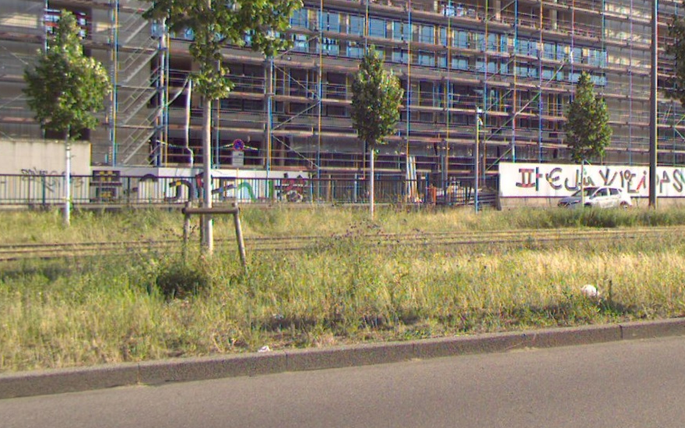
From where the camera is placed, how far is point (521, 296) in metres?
7.96

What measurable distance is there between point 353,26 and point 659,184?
2445cm

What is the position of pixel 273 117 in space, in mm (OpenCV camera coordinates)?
(-4077, -5642, 47307)

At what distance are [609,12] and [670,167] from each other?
1309 centimetres

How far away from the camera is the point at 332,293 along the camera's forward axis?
814 centimetres

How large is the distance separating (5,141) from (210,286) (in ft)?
101

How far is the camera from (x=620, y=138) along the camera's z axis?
60.3m

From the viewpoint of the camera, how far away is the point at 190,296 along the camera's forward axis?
27.7ft

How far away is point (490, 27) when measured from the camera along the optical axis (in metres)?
54.4

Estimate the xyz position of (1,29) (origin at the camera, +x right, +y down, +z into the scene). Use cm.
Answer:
(-1649, -878, 3966)

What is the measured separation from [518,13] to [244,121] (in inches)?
895

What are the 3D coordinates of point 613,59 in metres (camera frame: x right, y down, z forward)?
(22.07, -12.06, 59.60)

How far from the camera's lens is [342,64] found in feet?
157

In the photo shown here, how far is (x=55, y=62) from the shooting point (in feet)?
74.3

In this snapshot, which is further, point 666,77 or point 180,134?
point 180,134

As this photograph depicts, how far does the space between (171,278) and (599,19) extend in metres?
56.8

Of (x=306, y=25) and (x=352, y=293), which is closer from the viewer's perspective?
(x=352, y=293)

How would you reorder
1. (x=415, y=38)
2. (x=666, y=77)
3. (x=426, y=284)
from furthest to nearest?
1. (x=415, y=38)
2. (x=666, y=77)
3. (x=426, y=284)

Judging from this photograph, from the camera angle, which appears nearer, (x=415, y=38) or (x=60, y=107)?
(x=60, y=107)

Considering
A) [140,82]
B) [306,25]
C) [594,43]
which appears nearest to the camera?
[140,82]

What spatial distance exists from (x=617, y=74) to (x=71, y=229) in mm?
50509

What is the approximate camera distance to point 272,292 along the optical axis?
8.59 metres

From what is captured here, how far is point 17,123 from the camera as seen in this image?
41831mm
